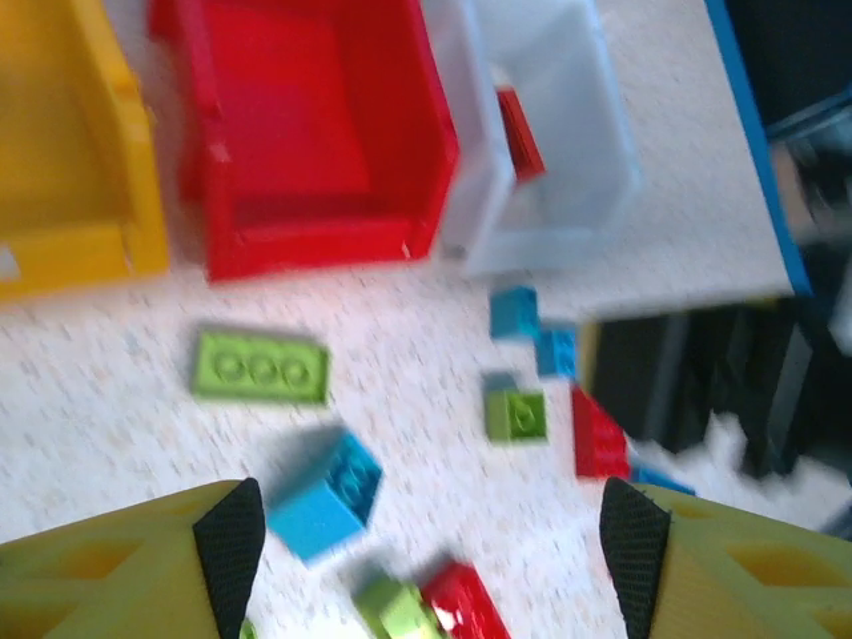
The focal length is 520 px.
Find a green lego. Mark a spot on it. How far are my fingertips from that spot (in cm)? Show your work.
Where the fingertips would meet: pixel (432, 509), depth ≈ 9.3 cm
Green lego: pixel (241, 365), depth ≈ 25.1 cm
Forward = object depth - fingertip depth = 25.1 - 9.3 = 15.8 cm
Right of the fingertips ≈ -9.1 cm
Down from the fingertips ≈ -1.2 cm
Distance = √(forward² + right² + down²) = √(15.8² + (-9.1)² + (-1.2)²) = 18.3 cm
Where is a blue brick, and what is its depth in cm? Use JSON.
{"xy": [326, 506], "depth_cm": 23.3}
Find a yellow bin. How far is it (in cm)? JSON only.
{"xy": [81, 212], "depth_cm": 23.4}
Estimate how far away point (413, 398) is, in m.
0.31
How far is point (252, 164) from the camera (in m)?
0.28
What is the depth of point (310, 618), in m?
0.25
